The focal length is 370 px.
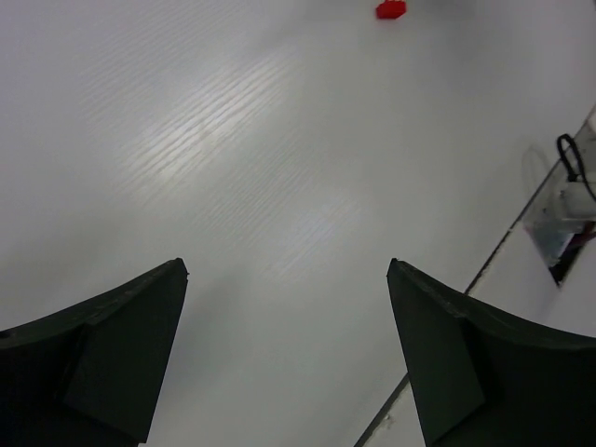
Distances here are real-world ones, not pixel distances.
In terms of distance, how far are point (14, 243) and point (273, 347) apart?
19.8 centimetres

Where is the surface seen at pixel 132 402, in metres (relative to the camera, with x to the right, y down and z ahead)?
(-0.048, 0.051, 0.104)

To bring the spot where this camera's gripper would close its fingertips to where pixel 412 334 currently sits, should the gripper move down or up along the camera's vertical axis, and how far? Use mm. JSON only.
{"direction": "down", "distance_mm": 18}

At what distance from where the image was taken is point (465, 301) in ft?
0.319

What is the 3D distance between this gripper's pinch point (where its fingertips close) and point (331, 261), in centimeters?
18.4

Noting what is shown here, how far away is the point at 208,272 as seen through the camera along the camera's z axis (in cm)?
28.0

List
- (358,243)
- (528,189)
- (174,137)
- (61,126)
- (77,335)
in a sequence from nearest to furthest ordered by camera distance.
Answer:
(77,335) < (61,126) < (174,137) < (358,243) < (528,189)

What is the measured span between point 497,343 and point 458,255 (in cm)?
36.3

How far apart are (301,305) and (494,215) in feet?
0.874

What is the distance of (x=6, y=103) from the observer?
221mm

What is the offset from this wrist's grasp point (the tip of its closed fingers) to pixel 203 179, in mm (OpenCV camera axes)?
(-67, -52, 127)

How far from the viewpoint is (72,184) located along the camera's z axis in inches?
9.34

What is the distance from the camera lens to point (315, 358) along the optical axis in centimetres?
32.6

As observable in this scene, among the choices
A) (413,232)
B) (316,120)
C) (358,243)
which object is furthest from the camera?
(413,232)

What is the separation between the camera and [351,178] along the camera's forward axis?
1.102ft

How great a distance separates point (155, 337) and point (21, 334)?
4.7 cm

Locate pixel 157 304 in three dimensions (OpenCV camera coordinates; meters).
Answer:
(-0.048, 0.027, 0.122)

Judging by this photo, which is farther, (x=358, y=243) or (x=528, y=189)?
(x=528, y=189)

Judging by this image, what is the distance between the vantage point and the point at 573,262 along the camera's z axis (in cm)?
50.6

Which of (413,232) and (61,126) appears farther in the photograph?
(413,232)

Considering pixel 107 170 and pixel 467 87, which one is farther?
pixel 467 87

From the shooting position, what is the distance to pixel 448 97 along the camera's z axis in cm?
38.8

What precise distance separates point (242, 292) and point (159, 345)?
17.1 cm

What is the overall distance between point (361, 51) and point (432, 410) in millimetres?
317

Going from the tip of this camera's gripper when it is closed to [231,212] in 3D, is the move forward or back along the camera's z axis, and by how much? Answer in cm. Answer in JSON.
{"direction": "forward", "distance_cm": 13.8}

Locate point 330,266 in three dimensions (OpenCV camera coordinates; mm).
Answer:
(26, 39, 329)

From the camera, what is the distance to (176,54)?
0.865 feet
